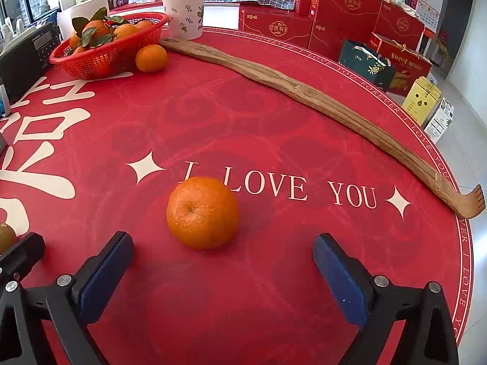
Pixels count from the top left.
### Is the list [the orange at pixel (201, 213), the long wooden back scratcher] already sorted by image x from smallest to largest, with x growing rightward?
Yes

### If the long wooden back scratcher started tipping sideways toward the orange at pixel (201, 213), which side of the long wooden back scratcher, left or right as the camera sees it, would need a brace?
Left

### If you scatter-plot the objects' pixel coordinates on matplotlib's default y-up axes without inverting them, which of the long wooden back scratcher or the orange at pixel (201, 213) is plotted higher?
The orange

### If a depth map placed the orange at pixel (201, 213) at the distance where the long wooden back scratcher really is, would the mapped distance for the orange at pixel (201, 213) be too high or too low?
Too high

